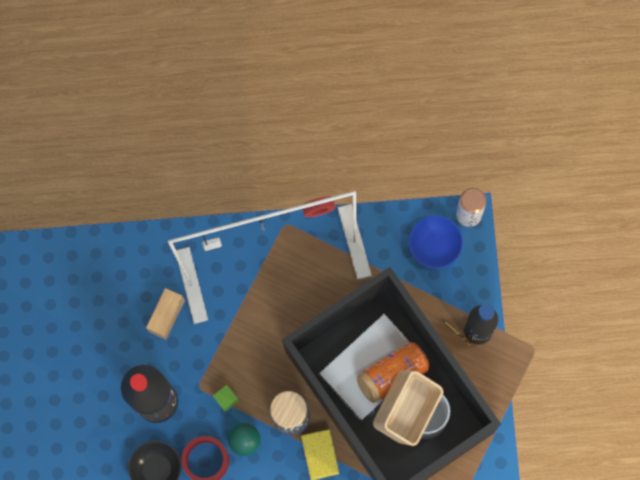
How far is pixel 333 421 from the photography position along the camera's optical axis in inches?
137.79

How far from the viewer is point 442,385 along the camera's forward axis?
3.536 metres

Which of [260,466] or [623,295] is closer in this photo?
[260,466]

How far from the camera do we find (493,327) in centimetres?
341.3

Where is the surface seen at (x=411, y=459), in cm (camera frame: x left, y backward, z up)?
(-18.6, -350.6, -44.7)

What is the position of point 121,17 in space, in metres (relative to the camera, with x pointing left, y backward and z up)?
(0.516, -4.476, 0.579)

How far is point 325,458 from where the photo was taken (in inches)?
137.16

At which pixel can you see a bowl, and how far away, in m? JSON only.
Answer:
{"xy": [436, 242], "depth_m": 3.600}

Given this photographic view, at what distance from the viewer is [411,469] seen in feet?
11.487

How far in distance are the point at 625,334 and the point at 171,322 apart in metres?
1.289

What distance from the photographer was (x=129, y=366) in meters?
3.562

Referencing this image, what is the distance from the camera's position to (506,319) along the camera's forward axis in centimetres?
428.6

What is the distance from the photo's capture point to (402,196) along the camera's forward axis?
171.58 inches

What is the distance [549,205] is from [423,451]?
41.36 inches

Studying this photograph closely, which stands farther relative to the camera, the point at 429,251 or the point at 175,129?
the point at 175,129

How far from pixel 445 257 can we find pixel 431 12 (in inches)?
42.23

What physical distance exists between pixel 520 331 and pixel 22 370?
1.324 meters
